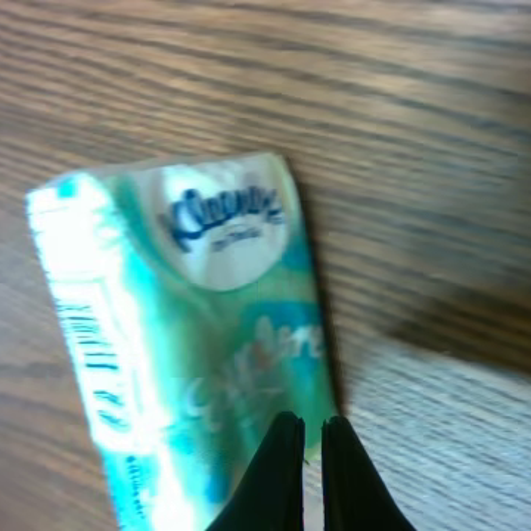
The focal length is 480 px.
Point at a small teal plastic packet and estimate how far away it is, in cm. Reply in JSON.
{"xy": [170, 236], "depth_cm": 8.2}
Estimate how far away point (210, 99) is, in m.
0.121
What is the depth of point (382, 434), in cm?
12.3
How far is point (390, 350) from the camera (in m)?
0.116
